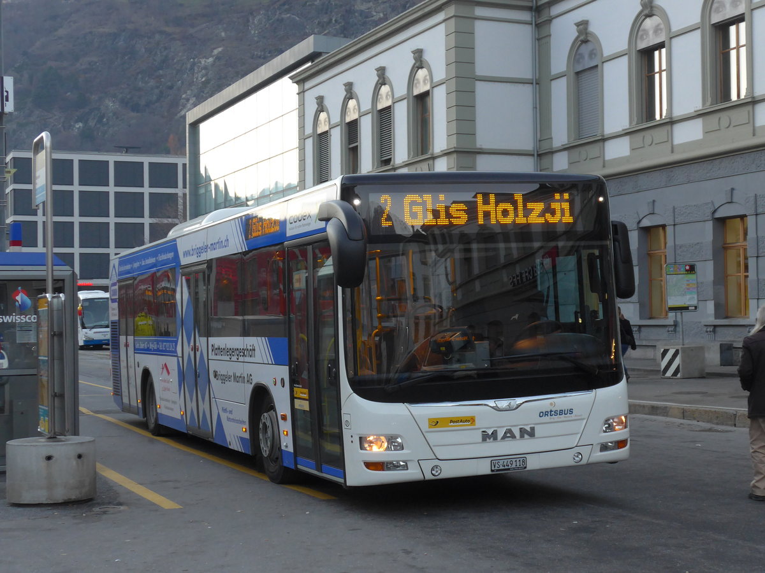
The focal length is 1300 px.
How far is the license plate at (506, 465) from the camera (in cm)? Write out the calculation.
Edge pixels: (490, 466), (527, 463)
Physical size ≈ 29.1 cm
Size in the image = √((527 − 490)² + (466 − 463)²) = 37 px
Distance from the camera = focal length × physical size / size in the image = 1300 × 29.1 / 37 = 1022.4 cm
